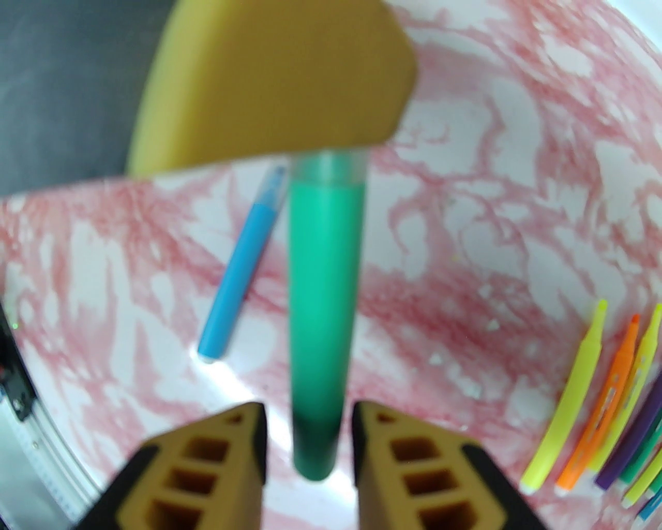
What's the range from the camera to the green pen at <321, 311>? The depth is 7.3 cm.
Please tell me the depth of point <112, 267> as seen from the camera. Around 22.5 cm.
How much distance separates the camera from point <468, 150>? Around 18.1 cm.
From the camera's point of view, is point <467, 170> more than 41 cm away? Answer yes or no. no
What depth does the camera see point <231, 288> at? About 18.7 cm from the camera.
